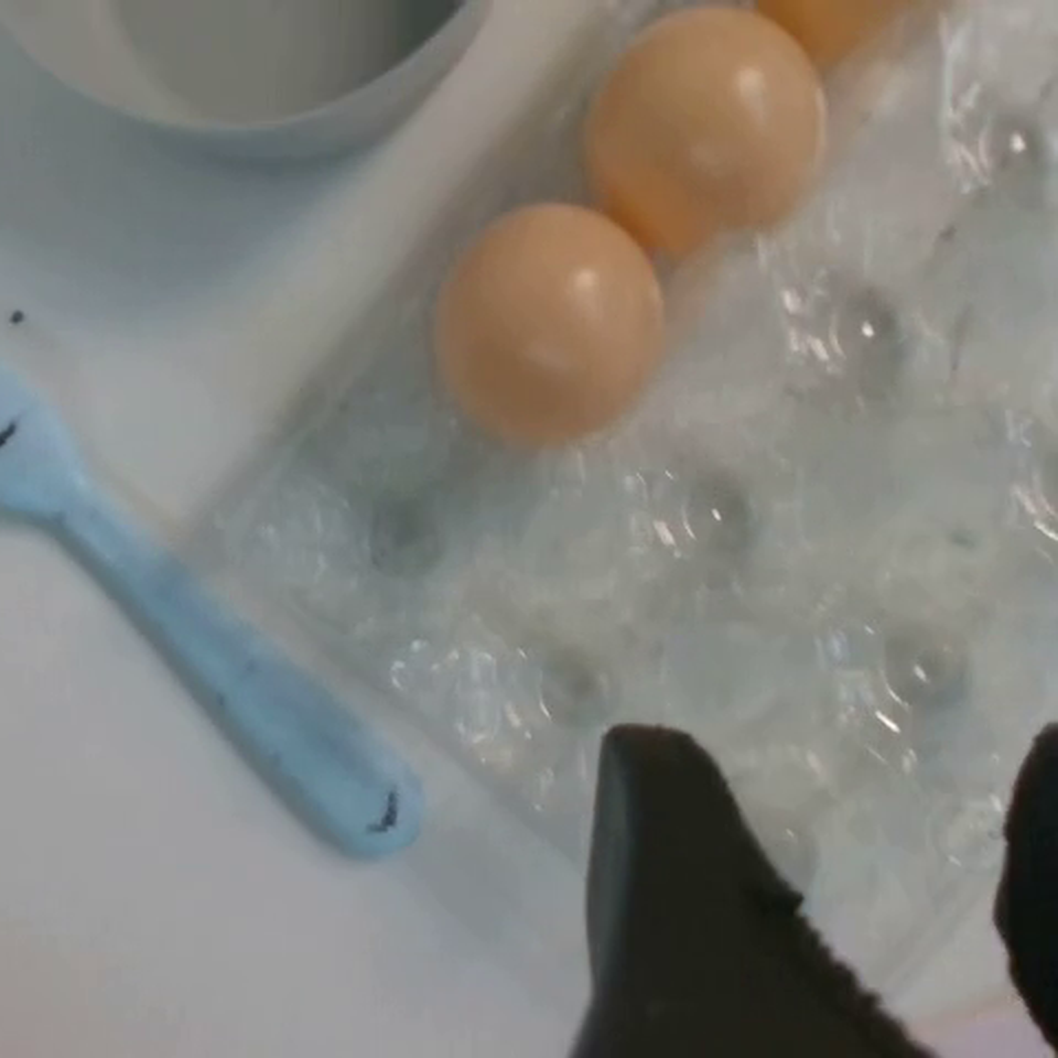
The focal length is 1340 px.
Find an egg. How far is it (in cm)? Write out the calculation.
Position in the image: (552, 314)
Edge pixels: (465, 412), (633, 243)
Size in pixels = sqrt((633 - 465)^2 + (412 - 243)^2) = 238 px
Physical size: about 4.6 cm
Depth = focal length * physical size / size in pixels = 1340 * 4.6 / 238 = 25.9 cm
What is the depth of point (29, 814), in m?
0.324
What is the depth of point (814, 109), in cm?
25.1
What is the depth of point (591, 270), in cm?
25.6
